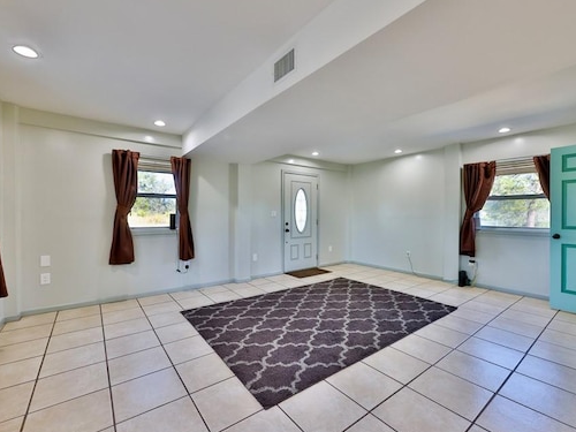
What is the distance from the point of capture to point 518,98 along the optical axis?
276cm

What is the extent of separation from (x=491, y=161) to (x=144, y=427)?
5.31m

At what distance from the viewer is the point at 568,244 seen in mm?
3397

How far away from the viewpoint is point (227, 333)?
2903 mm

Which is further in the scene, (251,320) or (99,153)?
(99,153)

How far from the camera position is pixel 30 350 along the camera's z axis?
255 centimetres

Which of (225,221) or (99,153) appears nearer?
(99,153)

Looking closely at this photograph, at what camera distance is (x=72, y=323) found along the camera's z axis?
3.18 meters

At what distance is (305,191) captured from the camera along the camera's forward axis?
6008 millimetres

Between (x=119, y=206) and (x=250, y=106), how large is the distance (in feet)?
8.56

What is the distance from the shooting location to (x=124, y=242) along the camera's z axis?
390 cm

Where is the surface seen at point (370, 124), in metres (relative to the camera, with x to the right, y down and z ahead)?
(0.87, -0.95, 2.83)

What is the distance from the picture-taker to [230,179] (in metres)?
4.96

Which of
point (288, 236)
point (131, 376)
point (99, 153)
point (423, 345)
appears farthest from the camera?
point (288, 236)

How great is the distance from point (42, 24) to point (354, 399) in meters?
3.30

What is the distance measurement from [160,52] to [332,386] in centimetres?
287

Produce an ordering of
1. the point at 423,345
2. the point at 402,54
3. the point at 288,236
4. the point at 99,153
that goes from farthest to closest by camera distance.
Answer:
the point at 288,236 → the point at 99,153 → the point at 423,345 → the point at 402,54

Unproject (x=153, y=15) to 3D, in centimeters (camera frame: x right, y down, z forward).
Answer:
(-85, -128, 175)

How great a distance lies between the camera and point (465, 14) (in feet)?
4.08

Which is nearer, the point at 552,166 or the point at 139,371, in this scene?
the point at 139,371

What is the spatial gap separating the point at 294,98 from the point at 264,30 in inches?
19.4

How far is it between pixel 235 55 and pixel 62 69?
1581mm

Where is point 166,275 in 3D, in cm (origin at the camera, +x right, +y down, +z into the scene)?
(-192, 95, 435)
